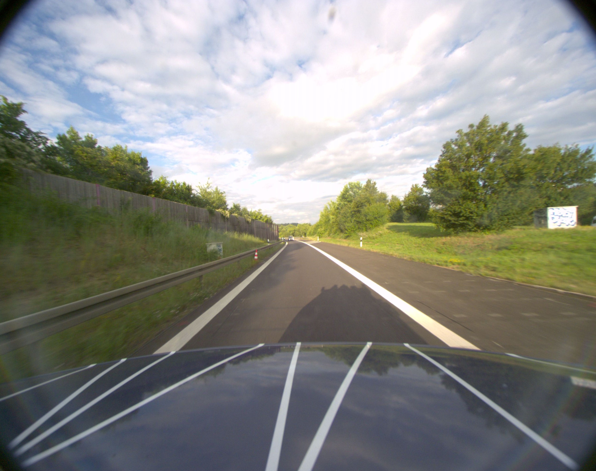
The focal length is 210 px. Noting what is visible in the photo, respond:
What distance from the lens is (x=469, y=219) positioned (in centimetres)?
1318

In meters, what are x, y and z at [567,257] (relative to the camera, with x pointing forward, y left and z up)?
(7.70, -9.87, -0.72)

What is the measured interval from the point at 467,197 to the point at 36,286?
19143 mm

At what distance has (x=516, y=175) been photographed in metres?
11.8

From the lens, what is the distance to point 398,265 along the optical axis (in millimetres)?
10042

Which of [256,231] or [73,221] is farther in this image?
[256,231]

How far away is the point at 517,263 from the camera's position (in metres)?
7.74

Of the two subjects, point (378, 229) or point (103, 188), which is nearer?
point (103, 188)

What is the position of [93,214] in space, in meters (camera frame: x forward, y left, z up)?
(10.01, 9.83, 1.11)

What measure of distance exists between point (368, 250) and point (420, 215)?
98.6ft

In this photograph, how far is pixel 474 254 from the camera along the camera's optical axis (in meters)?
11.8

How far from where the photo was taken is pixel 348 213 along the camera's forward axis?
40.1m

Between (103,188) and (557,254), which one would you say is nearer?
(557,254)

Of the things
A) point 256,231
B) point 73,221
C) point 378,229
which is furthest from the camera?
point 256,231

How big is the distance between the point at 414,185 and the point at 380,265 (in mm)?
39858

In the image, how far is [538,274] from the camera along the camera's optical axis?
6289 mm

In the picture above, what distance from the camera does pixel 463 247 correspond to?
13268 mm

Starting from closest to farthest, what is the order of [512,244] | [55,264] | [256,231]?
[55,264] < [512,244] < [256,231]

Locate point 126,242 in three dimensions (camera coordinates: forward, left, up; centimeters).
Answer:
(932, 771, -21)

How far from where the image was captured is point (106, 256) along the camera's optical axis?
24.5ft

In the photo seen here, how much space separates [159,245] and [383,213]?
28.5 m

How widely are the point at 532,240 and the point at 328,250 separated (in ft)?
44.3

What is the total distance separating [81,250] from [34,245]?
3.31 feet
